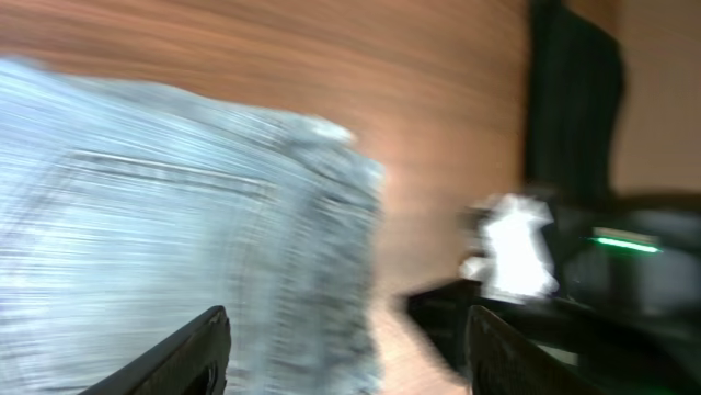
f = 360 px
Tell me how much farther the gripper must advance to line up with the denim @ (191, 202). A rough figure will do. Say it as you would aloud. Answer: fifteen centimetres
Does the denim @ (191, 202) lie left or right of the jaws? Answer: left
